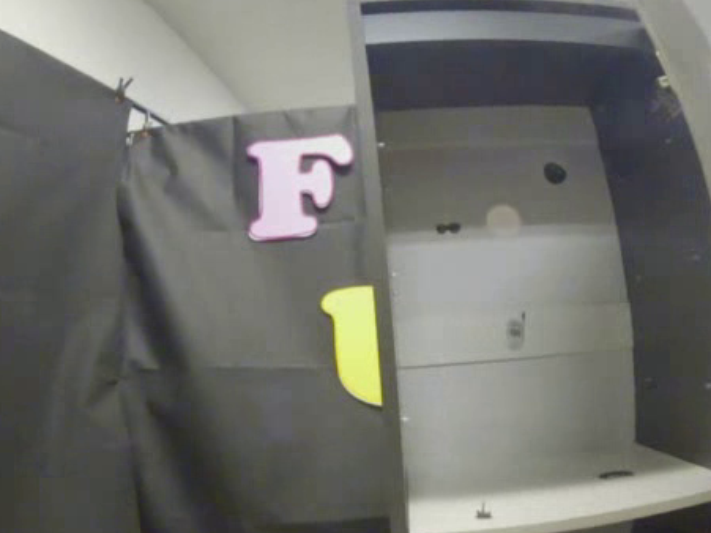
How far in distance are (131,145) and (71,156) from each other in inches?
9.35

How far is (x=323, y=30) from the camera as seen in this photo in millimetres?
2409

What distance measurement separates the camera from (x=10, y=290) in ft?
2.704

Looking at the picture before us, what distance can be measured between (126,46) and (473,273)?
186.2 centimetres

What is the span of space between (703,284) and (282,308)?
0.830 m

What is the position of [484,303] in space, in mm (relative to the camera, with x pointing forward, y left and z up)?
(705, -186, -58)

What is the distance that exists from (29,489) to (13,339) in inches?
12.99

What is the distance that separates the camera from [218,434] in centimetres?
97.9

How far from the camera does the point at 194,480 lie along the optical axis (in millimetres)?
948

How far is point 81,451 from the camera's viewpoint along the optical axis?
0.843m

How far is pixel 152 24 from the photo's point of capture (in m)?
1.996

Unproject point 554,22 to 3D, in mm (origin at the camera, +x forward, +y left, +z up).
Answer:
(526, -245, 351)

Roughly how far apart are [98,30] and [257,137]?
103.8 cm

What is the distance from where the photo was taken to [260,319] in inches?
42.24

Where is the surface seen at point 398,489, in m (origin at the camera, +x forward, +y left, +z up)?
(0.396, -0.038, -0.218)

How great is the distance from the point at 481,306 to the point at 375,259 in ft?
1.047

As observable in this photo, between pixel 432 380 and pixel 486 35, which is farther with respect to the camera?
pixel 432 380

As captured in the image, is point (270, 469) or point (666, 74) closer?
point (666, 74)

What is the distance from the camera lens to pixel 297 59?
263.6 cm

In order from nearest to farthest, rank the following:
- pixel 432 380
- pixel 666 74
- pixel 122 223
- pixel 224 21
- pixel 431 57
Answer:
1. pixel 666 74
2. pixel 431 57
3. pixel 432 380
4. pixel 122 223
5. pixel 224 21

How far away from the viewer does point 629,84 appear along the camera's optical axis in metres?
0.585

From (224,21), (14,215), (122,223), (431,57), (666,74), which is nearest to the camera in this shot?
(666,74)

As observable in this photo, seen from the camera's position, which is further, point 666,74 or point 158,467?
point 158,467
